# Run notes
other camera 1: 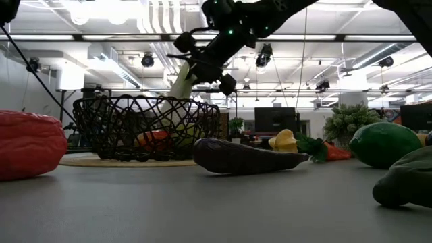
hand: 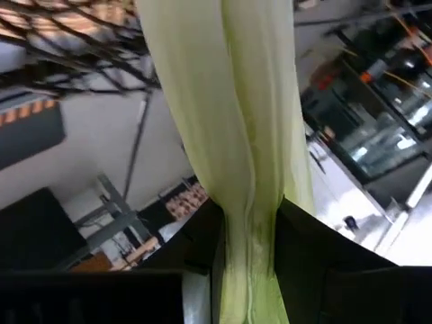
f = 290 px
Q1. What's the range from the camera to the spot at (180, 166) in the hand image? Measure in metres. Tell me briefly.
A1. The depth is 4.34 m.

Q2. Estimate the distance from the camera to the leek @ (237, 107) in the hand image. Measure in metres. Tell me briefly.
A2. Looks like 0.09 m.

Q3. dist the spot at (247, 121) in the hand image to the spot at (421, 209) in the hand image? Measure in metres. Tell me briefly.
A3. About 4.30 m apart.

